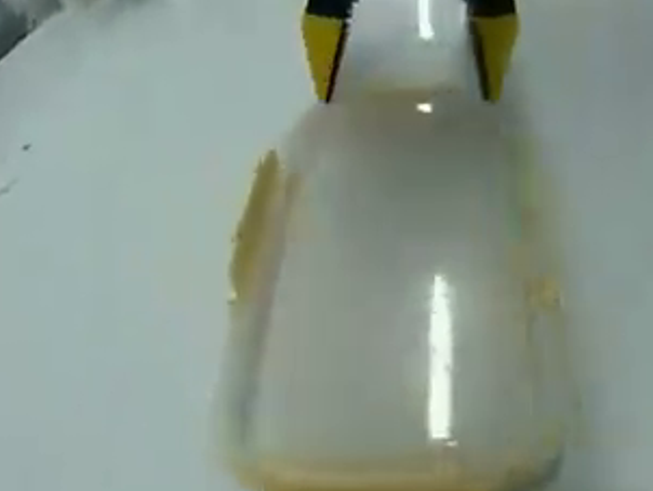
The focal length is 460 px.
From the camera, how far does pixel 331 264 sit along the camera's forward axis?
0.174m

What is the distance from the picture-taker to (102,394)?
17.0 centimetres

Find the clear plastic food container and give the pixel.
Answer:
(392, 323)

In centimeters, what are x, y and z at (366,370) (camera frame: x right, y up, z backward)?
(1.2, -4.0, -14.5)

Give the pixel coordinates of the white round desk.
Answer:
(24, 353)

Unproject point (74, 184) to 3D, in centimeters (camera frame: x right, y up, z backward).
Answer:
(-17.8, 4.7, -28.3)

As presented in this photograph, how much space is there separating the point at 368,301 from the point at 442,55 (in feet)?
0.625

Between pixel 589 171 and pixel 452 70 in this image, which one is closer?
pixel 589 171

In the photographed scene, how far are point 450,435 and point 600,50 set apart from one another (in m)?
0.276

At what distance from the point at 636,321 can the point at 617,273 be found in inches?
0.85

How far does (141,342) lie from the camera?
0.595 ft

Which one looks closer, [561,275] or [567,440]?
[567,440]

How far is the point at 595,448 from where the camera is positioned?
0.364 ft

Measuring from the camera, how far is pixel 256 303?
17.4 cm

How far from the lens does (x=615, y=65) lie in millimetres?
240

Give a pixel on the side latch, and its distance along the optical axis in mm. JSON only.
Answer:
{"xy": [256, 213], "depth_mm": 206}

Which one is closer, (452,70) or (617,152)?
(617,152)

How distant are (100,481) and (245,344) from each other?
3.23 inches

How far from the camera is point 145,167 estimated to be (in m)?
0.264

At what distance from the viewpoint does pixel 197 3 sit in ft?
1.615
